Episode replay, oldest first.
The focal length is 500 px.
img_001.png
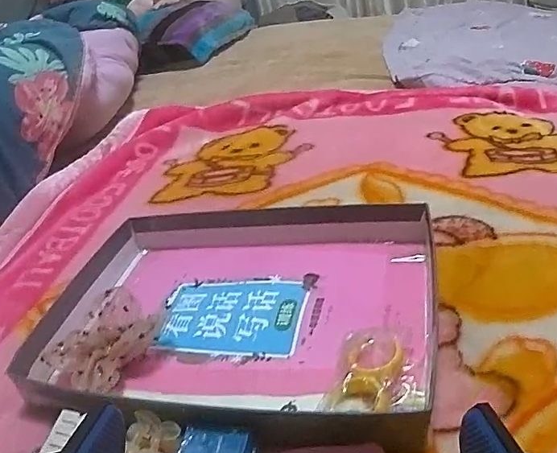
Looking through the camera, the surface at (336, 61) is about 1.10 m away.
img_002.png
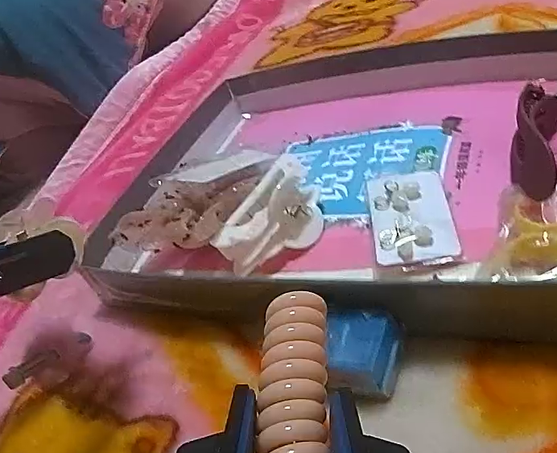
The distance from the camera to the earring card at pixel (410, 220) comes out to 0.24 m.
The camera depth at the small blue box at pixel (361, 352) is 0.18 m.
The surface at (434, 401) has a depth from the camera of 0.17 m.
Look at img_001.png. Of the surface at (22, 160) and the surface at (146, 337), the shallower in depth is the surface at (146, 337).
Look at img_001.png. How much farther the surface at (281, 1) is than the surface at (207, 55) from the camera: 1.31 m.
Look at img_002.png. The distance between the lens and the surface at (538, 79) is 0.30 m.
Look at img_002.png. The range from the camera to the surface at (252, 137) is 0.40 m.
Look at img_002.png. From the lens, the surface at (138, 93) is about 0.60 m away.
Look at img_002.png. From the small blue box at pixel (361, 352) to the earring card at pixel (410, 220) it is 0.08 m.
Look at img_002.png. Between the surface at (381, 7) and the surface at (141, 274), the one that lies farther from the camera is the surface at (381, 7).
